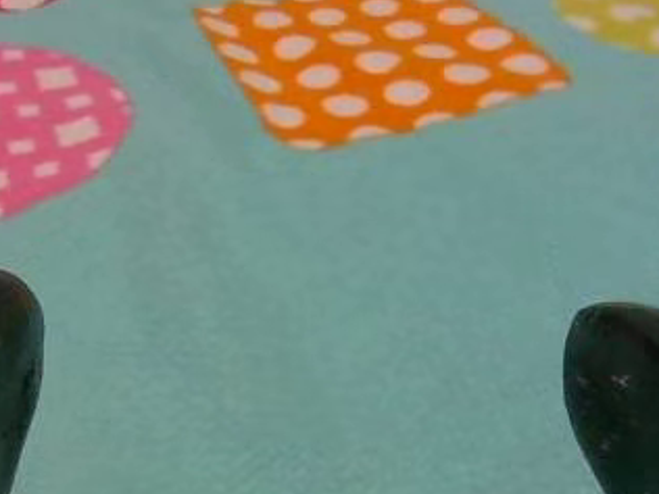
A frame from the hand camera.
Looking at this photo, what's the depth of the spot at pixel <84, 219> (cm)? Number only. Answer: 29.2
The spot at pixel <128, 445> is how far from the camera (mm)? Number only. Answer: 220
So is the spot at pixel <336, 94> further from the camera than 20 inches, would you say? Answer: No
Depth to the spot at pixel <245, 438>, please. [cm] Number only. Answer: 22.2
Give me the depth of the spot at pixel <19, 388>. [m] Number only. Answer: 0.092
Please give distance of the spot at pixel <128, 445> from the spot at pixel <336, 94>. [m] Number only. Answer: 0.186
